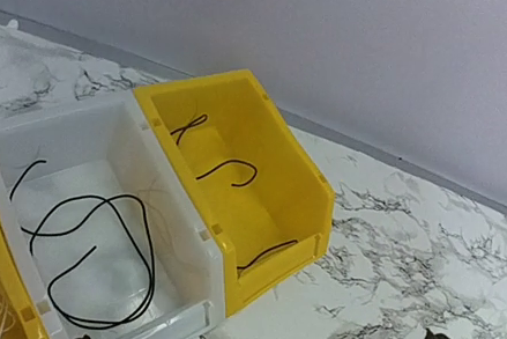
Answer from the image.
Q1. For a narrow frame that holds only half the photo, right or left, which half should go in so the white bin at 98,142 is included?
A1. left

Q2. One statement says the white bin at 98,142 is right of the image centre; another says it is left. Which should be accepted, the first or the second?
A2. the second

